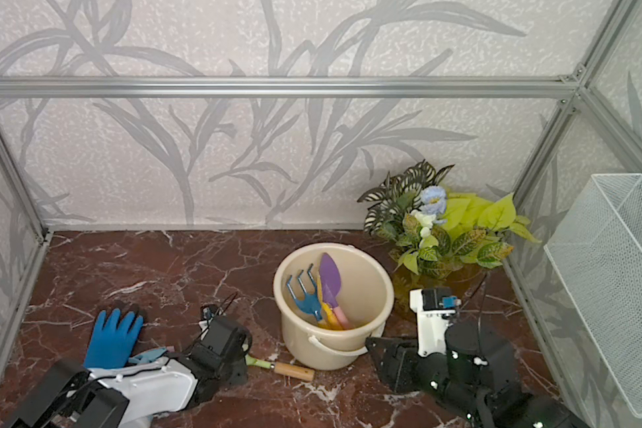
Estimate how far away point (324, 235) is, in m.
1.220
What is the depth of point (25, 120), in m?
1.033
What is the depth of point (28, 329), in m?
1.048
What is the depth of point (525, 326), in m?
1.054
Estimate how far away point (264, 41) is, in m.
0.919
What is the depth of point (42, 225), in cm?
124.5
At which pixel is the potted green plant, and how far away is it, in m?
(439, 234), 0.922 m
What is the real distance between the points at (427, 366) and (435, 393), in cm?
3.7
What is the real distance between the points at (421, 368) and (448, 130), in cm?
64.8
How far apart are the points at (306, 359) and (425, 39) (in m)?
0.656
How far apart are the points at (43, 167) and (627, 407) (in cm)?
119.7
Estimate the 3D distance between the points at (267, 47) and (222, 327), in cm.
54.7
